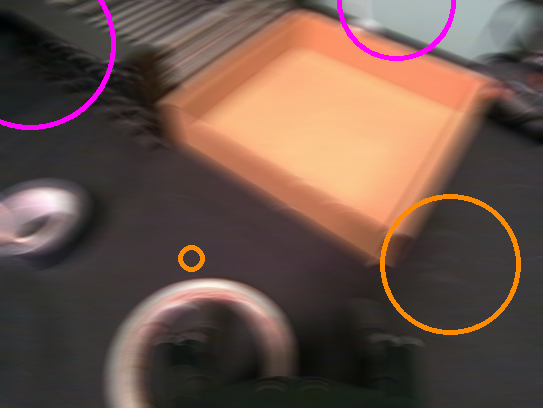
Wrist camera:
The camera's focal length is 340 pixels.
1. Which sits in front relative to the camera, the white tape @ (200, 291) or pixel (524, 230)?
the white tape @ (200, 291)
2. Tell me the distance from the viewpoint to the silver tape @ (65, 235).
0.209 m
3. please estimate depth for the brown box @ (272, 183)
0.238 m
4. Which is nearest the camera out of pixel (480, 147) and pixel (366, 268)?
pixel (366, 268)
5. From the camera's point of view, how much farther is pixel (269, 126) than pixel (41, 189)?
0.075 m
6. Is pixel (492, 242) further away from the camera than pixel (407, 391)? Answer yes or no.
yes
